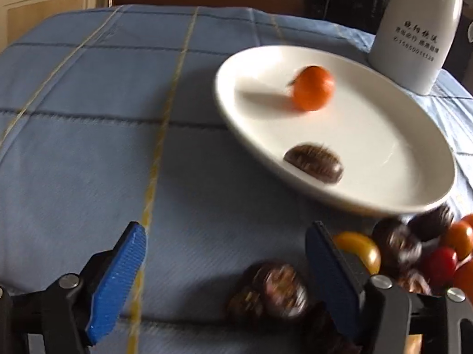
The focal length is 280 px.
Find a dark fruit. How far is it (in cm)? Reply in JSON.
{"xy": [313, 163], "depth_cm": 18.1}
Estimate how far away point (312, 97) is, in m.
0.257
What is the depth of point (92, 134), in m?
0.221
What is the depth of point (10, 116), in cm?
22.1
